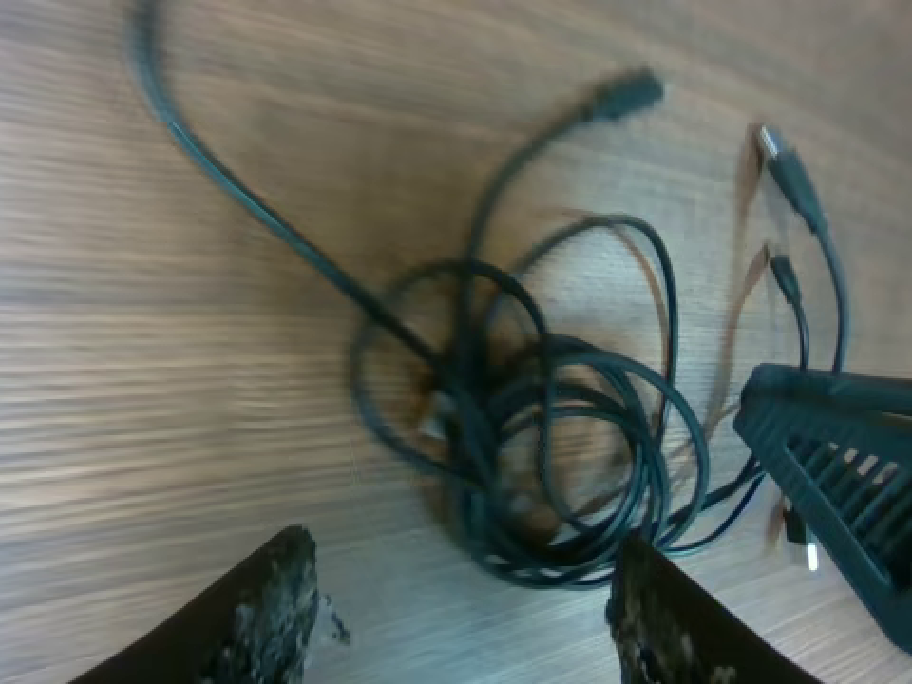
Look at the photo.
forward reach from the gripper tips to the small plug seen at <629, 94>	15.2 cm
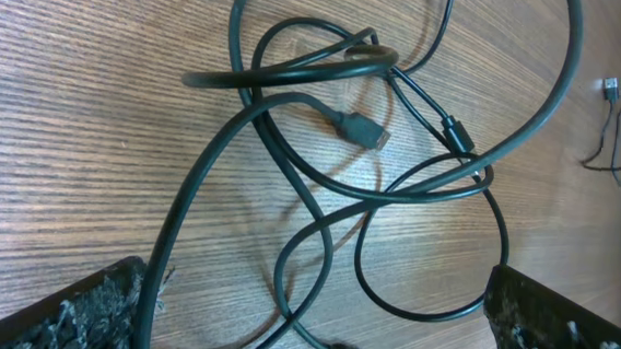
forward reach from the gripper tips to the small plug seen at <359, 130>	10.6 cm
